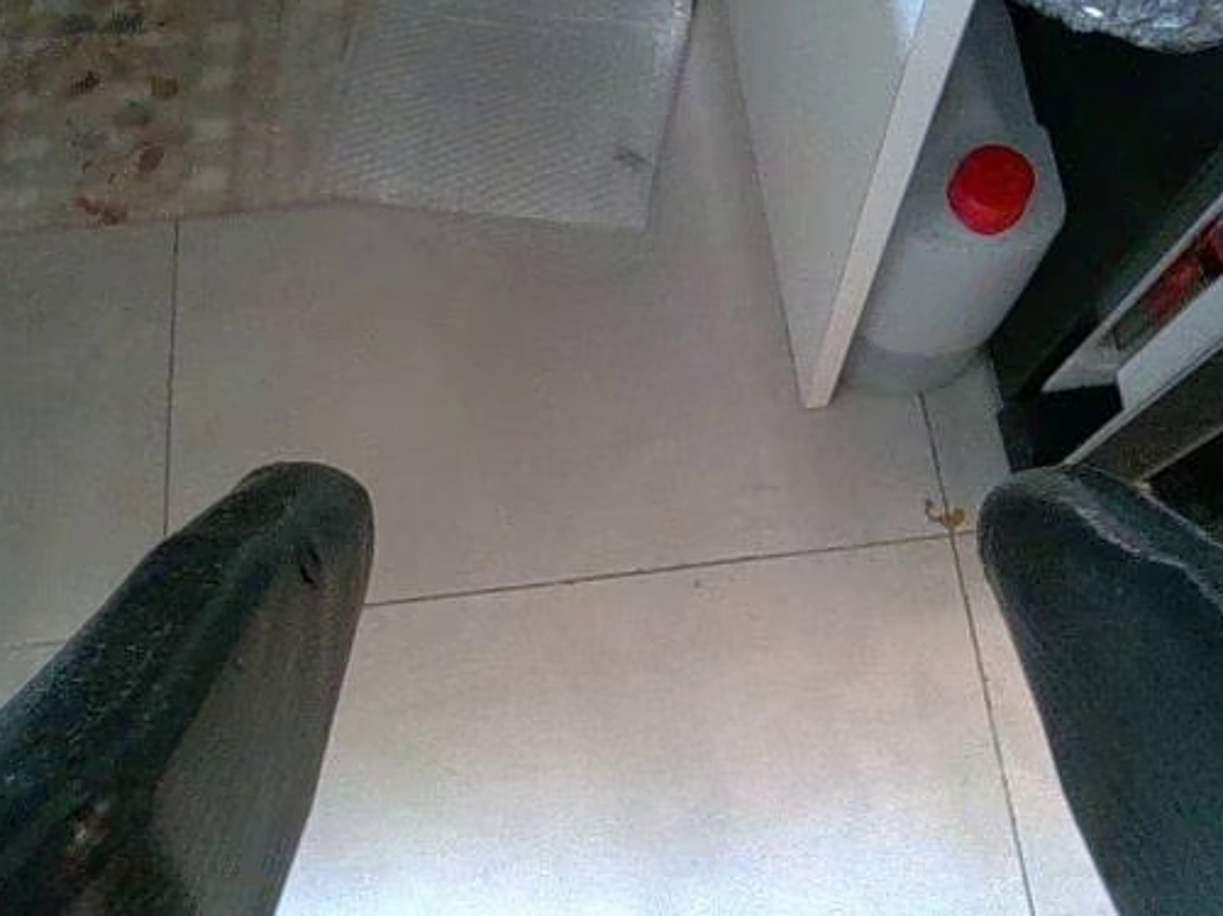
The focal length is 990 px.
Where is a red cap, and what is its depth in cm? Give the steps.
Position in the image: (989, 189)
Opposite edges: (971, 227), (1011, 149)
Size in pixels = √((1011 − 971)² + (227 − 149)²) = 88 px
Physical size ≈ 4.3 cm
Depth = focal length × physical size / size in pixels = 990 × 4.3 / 88 = 48.4 cm
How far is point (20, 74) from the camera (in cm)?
86.0
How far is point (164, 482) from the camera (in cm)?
73.7
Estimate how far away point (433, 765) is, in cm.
66.1
